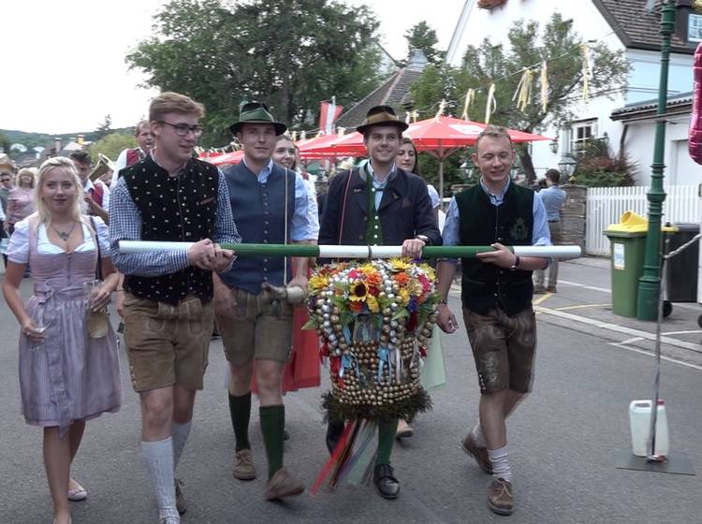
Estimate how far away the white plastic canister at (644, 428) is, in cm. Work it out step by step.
Edges: (646, 399), (646, 457)
Physical size: about 35.3 cm
Size in pixels = 457 - 399 = 58 px
Focal length: about 730 px
Distance from the camera = focal length * physical size / size in pixels = 730 * 35.3 / 58 = 444.3 cm
